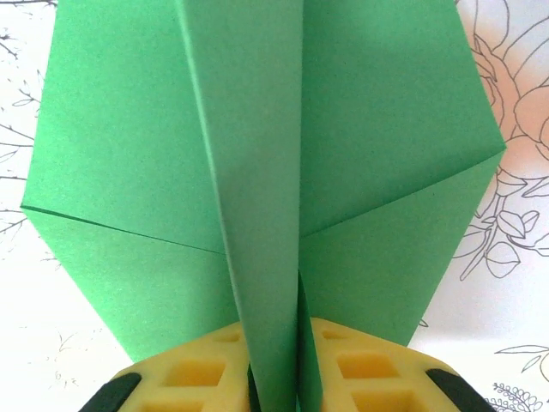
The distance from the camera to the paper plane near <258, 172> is 0.051 meters.
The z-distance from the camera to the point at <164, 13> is 0.080 meters.
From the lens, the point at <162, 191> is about 0.084 meters away.
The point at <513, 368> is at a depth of 0.093 meters.
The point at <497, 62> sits 0.083 meters from the camera.
